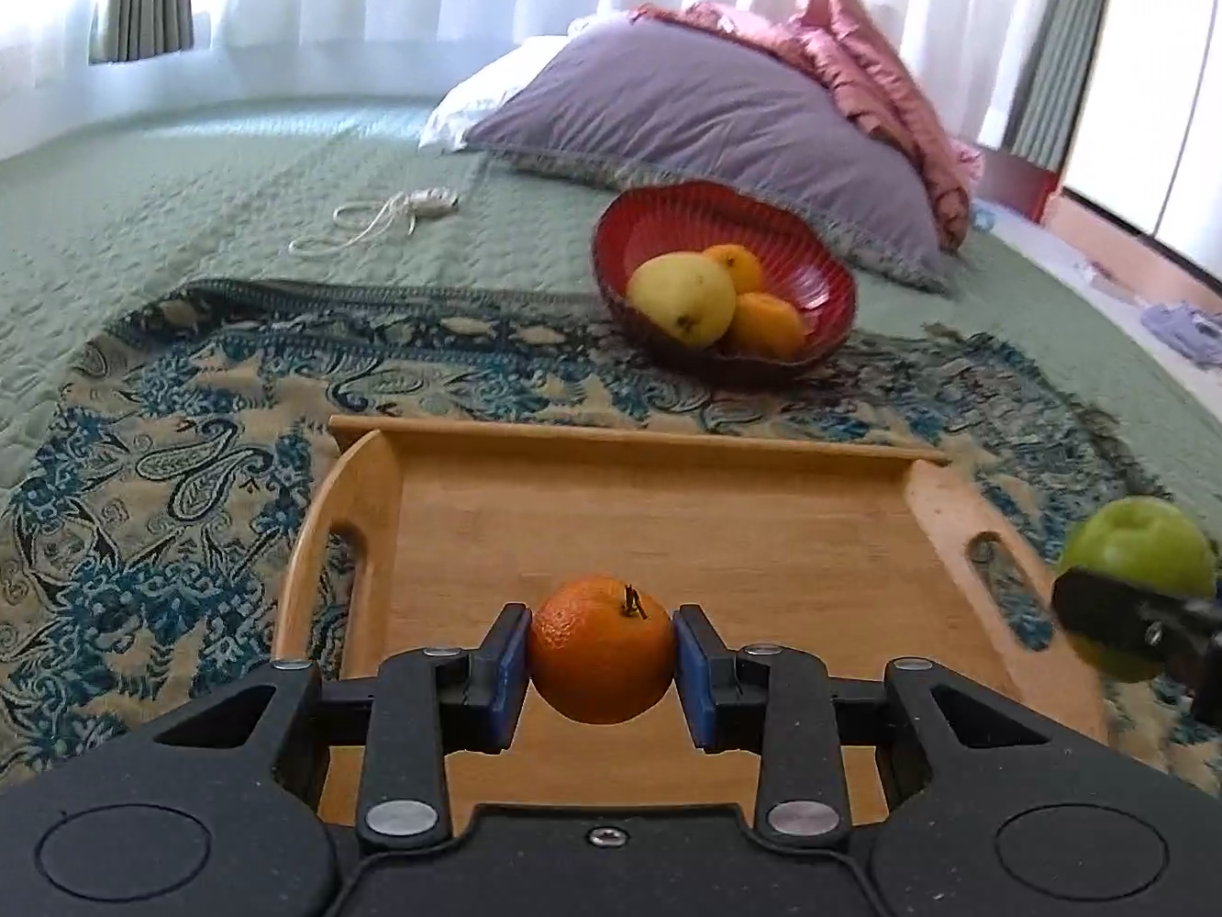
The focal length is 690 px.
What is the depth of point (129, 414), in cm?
34.8
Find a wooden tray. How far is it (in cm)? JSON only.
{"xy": [703, 509], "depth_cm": 35.9}
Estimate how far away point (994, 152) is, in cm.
146.9
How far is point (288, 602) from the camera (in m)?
0.23
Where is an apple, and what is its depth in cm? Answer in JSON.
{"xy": [1138, 551], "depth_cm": 15.0}
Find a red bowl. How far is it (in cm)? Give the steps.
Position in the image: (797, 261)
Edges: (594, 234), (847, 335)
Apparent size = √((847 - 594)² + (335 - 234)²) = 272 px
Actual size ≈ 21.2 cm
Depth = focal length × actual size / apparent size = 690 × 21.2 / 272 = 53.8 cm
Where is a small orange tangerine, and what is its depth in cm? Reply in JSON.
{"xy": [602, 649], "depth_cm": 13.0}
